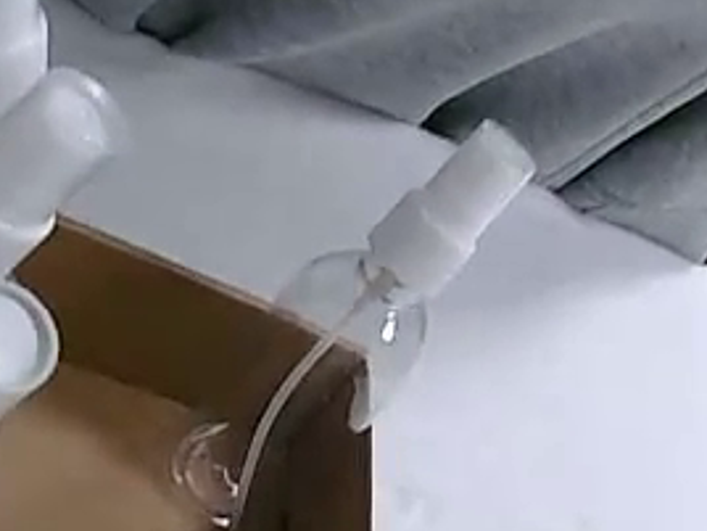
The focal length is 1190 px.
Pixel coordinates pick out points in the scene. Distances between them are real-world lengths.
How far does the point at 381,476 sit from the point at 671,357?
0.20 meters

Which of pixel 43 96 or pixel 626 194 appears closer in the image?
pixel 43 96

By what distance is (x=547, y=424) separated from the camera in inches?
18.58

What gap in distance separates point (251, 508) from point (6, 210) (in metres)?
0.17

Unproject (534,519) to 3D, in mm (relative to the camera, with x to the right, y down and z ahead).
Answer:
(67, 94, 433)

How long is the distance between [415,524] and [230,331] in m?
0.10

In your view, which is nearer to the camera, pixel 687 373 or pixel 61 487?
pixel 61 487

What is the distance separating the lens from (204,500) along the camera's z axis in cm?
35.9

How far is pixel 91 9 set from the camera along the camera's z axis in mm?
471

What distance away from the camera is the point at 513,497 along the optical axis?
434 millimetres

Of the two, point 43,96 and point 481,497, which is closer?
point 43,96

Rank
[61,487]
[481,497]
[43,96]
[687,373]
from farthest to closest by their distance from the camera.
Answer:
[687,373], [481,497], [61,487], [43,96]

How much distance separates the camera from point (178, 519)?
1.154ft

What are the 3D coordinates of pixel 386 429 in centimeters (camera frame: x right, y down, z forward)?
(1.2, 5.8, 42.3)

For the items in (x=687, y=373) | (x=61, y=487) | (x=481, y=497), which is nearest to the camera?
(x=61, y=487)

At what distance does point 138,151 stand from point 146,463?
133 mm

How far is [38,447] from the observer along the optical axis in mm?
342

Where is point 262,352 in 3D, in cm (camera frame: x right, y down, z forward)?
(-2.7, 2.5, 35.0)

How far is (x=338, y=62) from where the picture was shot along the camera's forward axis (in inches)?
19.49

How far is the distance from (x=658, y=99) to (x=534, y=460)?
0.16 m

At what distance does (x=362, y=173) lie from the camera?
50.9 cm

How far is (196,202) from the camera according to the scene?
17.56 inches

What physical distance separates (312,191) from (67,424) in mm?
166
